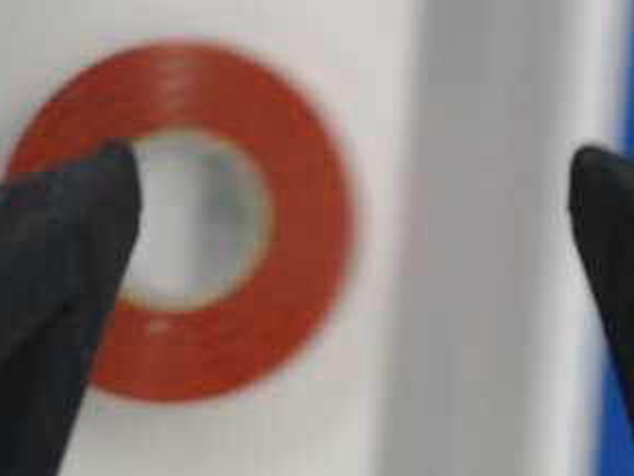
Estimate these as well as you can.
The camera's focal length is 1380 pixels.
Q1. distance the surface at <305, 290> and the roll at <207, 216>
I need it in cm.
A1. I get 3.0 centimetres.

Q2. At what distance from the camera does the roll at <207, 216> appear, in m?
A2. Depth: 0.296 metres.

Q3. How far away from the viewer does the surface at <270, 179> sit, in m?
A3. About 0.281 metres from the camera.

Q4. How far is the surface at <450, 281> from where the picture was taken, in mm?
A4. The camera is 290 millimetres from the surface at <450, 281>.

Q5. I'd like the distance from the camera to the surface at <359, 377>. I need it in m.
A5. 0.296 metres, roughly.

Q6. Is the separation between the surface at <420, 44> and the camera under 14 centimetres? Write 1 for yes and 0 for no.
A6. 0

